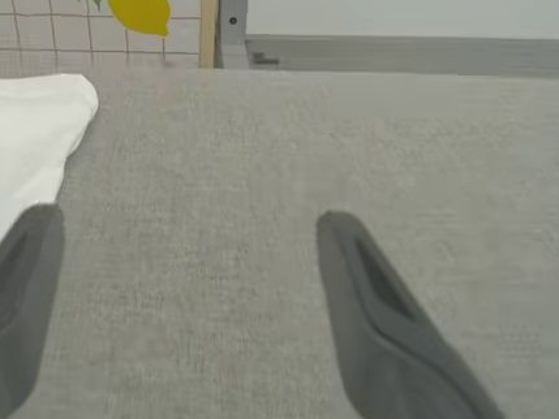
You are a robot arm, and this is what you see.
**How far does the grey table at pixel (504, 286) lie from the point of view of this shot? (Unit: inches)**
9.0 inches

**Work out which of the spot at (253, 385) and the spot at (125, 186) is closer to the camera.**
the spot at (253, 385)

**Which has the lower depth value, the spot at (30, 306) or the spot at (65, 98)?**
the spot at (30, 306)

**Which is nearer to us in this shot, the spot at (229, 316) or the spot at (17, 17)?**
the spot at (229, 316)

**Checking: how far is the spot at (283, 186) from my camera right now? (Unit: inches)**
10.0 inches

